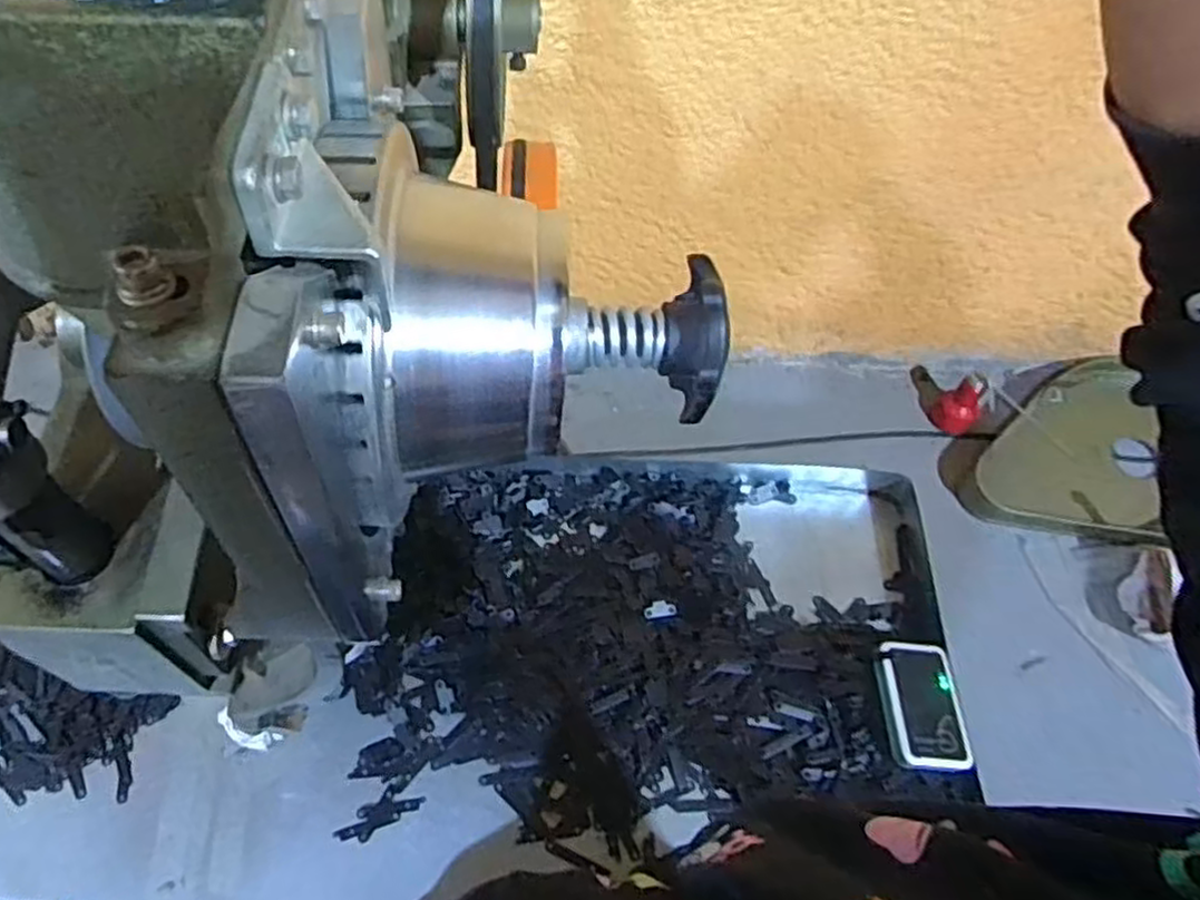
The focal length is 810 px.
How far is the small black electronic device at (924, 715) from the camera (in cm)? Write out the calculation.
Edges: (909, 643), (936, 772)
True span: about 10.7 cm
Apparent span = sqrt((936 - 909)^2 + (772 - 643)^2) = 132 px
Depth = focal length * true span / apparent span = 810 * 10.7 / 132 = 65.7 cm
